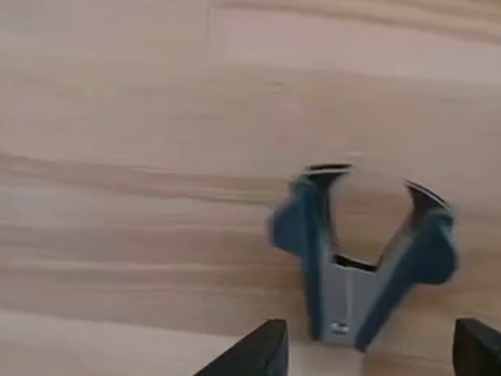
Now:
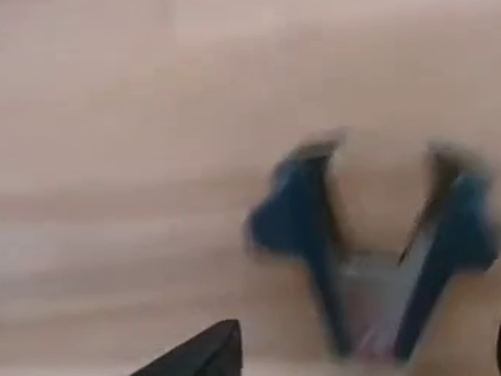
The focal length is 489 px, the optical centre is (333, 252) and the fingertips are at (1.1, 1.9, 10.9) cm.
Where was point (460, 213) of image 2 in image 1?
[428, 235]
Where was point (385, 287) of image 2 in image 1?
[358, 287]
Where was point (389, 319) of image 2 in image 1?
[357, 313]
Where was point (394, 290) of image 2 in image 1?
[365, 291]
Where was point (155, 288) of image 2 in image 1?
[158, 260]
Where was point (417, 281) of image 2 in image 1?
[385, 286]
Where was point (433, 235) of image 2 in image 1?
[403, 253]
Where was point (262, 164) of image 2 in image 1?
[276, 173]
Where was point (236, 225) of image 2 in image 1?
[245, 219]
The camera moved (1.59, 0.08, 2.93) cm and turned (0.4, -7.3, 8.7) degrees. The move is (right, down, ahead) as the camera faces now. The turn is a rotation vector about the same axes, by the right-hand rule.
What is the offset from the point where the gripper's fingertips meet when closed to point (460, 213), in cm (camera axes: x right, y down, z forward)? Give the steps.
Same point in image 1: (428, 235)
Lens distortion: small
Without the rotation = (428, 235) rotated by (-0.4, 7.3, -8.7) degrees = (491, 218)
Disparity in x = 491 - 460 = 31 px
Pixels from centre = 491 - 333 = 158 px
Depth = (focal length · move right - pixels from centre · move ahead) / disparity = (489 · 1.59 - 158 · 2.93) / 31 = (777.51 - 462.94) / 31 = 314.57 / 31 = 10.1 cm
Right of the camera = (x - centre x) · depth / focal length = (460 - 333) · 10.1 / 489 = 2.6 cm
Down from the camera = (y - centre y) · depth / focal length = (213 - 252) · 10.1 / 489 = -0.8 cm
From the fingertips = (right, down, depth) - fingertips = (2.6, -0.8, 10.1) - (1.1, 1.9, 10.9) = (1.5, -2.7, -0.8) cm
Between the fingers? no
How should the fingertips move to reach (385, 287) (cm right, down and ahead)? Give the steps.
Same point in image 1: (358, 287)
Lens distortion: small
Without the rotation = (358, 287) rotated by (-0.4, 7.3, -8.7) degrees = (426, 282)
Disparity in x = 426 - 385 = 41 px
Pixels from centre = 426 - 333 = 93 px
Depth = (focal length · move right - pixels from centre · move ahead) / disparity = (489 · 1.59 - 93 · 2.93) / 41 = (777.51 - 272.49) / 41 = 505.02 / 41 = 12.3 cm
Right of the camera = (x - centre x) · depth / focal length = (385 - 333) · 12.3 / 489 = 1.3 cm
Down from the camera = (y - centre y) · depth / focal length = (287 - 252) · 12.3 / 489 = 0.9 cm
From the fingertips = (right, down, depth) - fingertips = (1.3, 0.9, 12.3) - (1.1, 1.9, 10.9) = (0.2, -1.0, 1.4) cm
Between the fingers? no
